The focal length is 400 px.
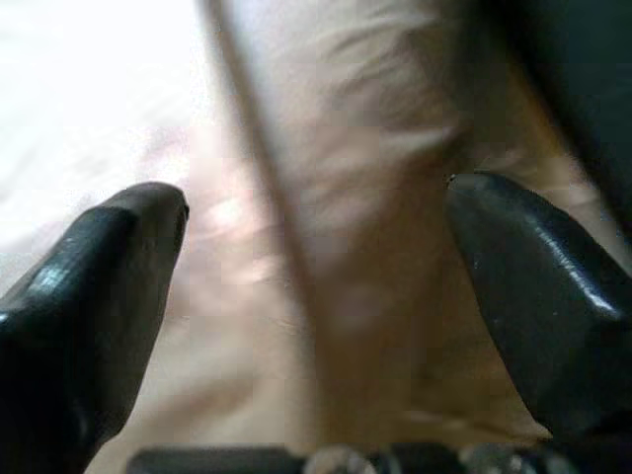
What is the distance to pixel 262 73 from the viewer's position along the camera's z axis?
17.6cm

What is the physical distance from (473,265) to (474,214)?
0.038 feet

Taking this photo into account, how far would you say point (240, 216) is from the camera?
14.9 cm

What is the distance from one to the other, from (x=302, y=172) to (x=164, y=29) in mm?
112

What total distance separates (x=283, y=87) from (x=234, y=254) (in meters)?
0.077

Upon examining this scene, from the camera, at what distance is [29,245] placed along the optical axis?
14.8cm

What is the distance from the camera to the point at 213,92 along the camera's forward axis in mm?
172

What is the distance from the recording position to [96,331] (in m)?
0.062

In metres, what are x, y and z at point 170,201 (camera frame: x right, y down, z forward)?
(-0.033, -0.007, 0.092)

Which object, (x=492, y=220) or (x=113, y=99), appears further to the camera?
(x=113, y=99)

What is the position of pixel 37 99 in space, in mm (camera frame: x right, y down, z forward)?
(-132, -63, 188)

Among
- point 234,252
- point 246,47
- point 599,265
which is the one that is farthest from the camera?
point 246,47

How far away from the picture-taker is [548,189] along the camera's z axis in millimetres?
295

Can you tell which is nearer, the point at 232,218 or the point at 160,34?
the point at 232,218

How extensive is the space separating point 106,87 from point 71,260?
6.08 inches

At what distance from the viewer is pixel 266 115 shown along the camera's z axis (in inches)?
6.51

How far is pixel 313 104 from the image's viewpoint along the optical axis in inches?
6.61

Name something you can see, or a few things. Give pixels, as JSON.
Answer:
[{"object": "pillow", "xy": [376, 226]}]
